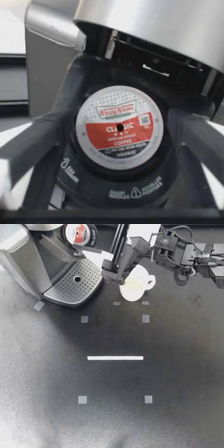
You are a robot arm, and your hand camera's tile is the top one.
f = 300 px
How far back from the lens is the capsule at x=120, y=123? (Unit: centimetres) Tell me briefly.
Roughly 16.4 centimeters.
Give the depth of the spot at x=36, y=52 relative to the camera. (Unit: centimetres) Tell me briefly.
Close to 25.8 centimeters.
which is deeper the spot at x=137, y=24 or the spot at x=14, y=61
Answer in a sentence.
I'd go with the spot at x=14, y=61.
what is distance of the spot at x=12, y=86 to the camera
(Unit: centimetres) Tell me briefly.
59.0 centimeters from the camera.
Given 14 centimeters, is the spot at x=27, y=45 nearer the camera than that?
No.
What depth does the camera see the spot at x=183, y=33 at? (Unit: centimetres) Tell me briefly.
Estimated at 13.6 centimeters.
